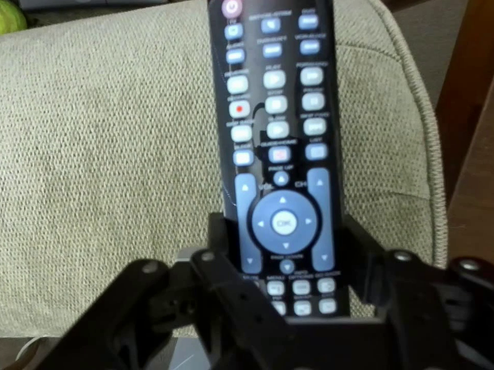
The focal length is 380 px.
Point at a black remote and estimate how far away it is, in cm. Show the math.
Position in the image: (271, 34)
Opposite edges: (220, 161), (340, 154)
Span in the image = √((340 − 220)² + (161 − 154)²) = 120 px
Physical span ≈ 4.8 cm
Depth = focal length × physical span ÷ span in the image = 380 × 4.8 ÷ 120 = 15.2 cm
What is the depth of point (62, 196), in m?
0.255
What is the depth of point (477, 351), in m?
0.113
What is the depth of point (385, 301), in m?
0.107
